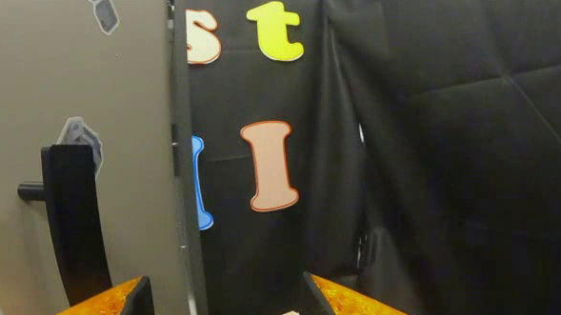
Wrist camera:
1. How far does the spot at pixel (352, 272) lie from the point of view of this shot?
About 1069mm
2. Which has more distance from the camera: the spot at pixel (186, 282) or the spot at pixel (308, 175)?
The spot at pixel (308, 175)
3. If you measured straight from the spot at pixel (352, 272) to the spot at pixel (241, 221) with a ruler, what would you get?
About 497mm
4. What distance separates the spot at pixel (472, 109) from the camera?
About 640mm
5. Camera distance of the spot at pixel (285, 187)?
About 1029mm
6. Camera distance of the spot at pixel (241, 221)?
About 958mm
